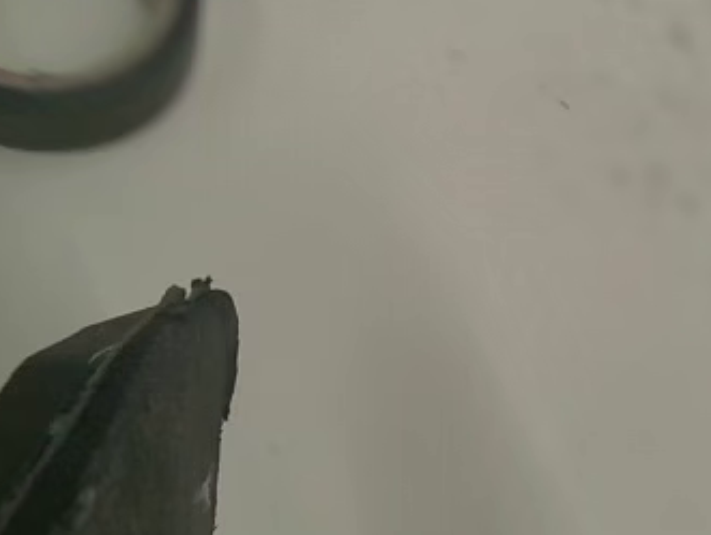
the spot at pixel (533, 280) z-depth:
16 cm.
distance the spot at pixel (353, 282) to the spot at pixel (200, 521):
7 cm.
more remote of the spot at pixel (439, 488) and the spot at pixel (200, 521):
The spot at pixel (439, 488).
the spot at pixel (353, 282) distance to camera:
15 cm.
the spot at pixel (443, 297) range from camera:
16 cm.
the spot at pixel (56, 407) range from camera:
7 cm.
